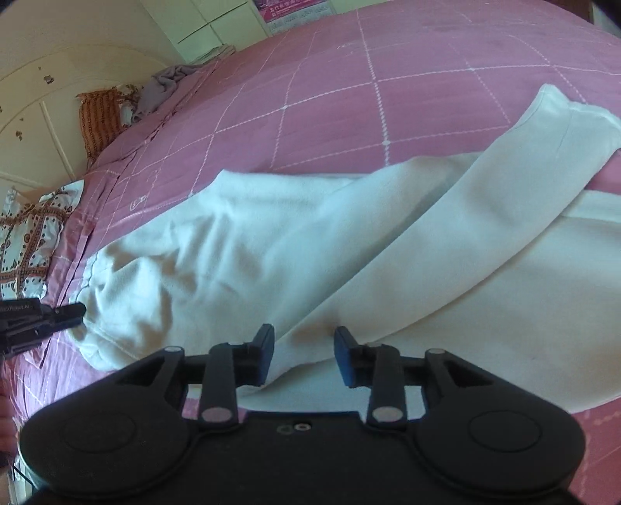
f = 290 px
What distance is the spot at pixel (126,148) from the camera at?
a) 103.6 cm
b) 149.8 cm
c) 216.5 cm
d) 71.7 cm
d
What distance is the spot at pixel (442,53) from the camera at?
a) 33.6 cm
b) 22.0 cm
a
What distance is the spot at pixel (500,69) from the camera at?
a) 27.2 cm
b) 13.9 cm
a
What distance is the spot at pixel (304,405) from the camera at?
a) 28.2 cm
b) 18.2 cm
b
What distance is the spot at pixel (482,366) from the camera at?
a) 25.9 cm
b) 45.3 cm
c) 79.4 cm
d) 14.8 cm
d
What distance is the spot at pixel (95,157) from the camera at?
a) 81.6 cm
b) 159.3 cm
a
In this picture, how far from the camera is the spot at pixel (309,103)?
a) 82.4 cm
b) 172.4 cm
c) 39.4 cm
c
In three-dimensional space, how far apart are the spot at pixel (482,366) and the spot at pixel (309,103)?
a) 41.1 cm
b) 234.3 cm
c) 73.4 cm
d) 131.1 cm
a
